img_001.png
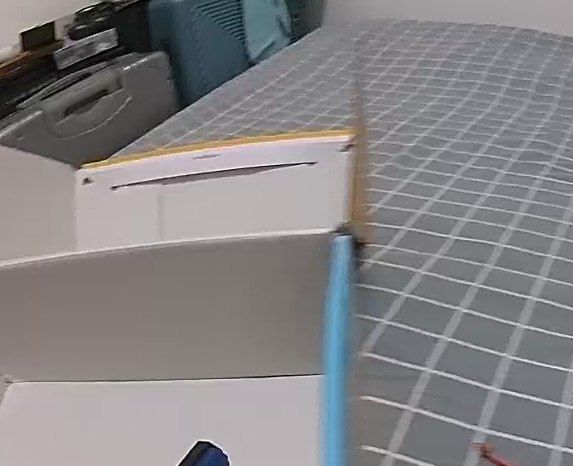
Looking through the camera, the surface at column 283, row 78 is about 106.4 centimetres away.
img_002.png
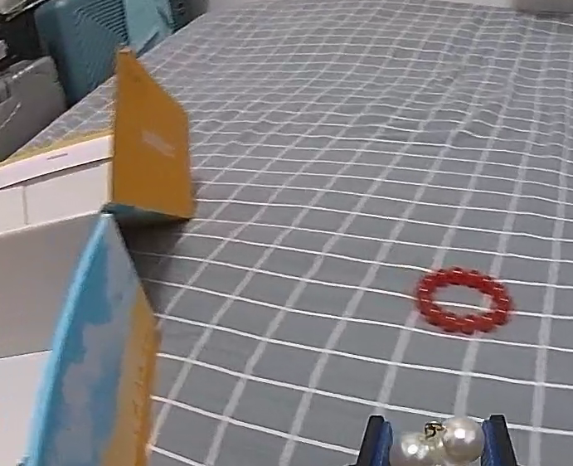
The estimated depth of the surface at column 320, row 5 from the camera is 117.6 centimetres.
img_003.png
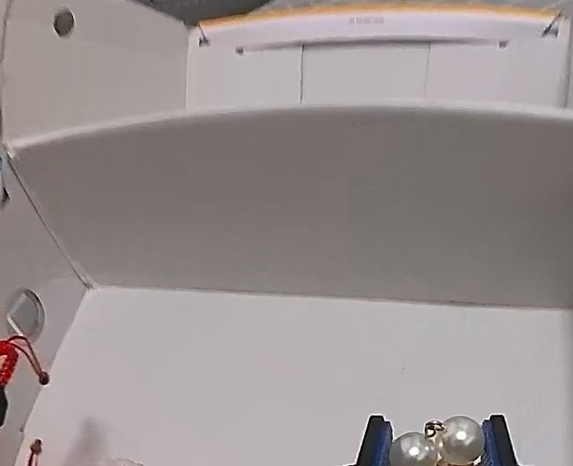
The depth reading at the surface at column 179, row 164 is 24.8 centimetres.
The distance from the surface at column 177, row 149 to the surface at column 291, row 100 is 22.4 centimetres.
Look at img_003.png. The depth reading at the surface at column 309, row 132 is 21.6 centimetres.
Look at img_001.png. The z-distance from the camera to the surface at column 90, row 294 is 34.3 centimetres.
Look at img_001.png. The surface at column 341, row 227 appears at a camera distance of 29.2 centimetres.
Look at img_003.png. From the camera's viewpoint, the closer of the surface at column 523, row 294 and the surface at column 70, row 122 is the surface at column 523, row 294.
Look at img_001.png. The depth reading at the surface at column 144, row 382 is 38.5 centimetres.
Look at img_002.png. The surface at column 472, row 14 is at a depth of 102.1 centimetres.
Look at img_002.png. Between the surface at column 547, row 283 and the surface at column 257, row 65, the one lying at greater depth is the surface at column 257, row 65.
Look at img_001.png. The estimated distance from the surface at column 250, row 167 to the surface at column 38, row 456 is 34.8 centimetres.
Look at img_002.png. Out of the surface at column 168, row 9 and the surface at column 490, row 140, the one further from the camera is the surface at column 168, row 9.
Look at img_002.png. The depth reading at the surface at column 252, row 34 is 113.3 centimetres.
